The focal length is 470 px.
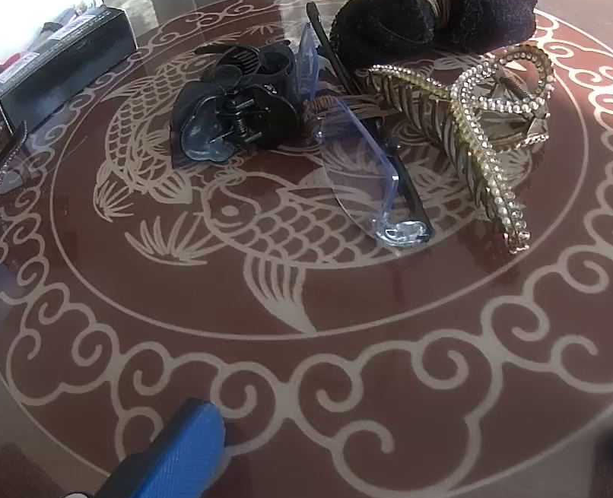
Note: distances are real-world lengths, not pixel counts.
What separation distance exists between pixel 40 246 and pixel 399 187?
0.500ft

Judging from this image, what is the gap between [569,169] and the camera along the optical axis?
0.152m

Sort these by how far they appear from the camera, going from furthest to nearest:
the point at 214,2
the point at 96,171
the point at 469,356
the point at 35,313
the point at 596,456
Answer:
1. the point at 214,2
2. the point at 96,171
3. the point at 35,313
4. the point at 469,356
5. the point at 596,456

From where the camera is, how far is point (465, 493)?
0.312ft

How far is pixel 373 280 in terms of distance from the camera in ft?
0.454

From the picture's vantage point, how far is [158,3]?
0.355m

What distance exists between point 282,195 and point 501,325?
0.089 meters

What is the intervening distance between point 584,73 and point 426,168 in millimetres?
113

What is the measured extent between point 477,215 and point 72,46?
259 mm

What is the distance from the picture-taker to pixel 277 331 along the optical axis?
0.134 metres

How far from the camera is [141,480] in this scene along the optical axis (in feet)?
0.260

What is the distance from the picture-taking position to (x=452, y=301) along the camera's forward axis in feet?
0.421

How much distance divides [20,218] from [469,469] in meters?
0.217

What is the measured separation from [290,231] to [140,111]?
5.16 inches

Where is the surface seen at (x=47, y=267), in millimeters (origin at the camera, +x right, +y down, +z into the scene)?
(-108, 6, 173)

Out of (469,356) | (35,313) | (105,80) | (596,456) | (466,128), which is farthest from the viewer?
(105,80)

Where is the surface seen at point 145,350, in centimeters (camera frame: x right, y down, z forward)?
(-5.1, 3.0, 13.9)

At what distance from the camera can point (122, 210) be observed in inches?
7.18

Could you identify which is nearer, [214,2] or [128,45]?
[128,45]

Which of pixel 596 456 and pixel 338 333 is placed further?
pixel 338 333

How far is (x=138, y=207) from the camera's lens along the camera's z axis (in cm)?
18.1

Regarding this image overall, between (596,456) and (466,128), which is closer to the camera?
(596,456)

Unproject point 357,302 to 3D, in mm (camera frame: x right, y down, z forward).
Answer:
(15, 15, 135)
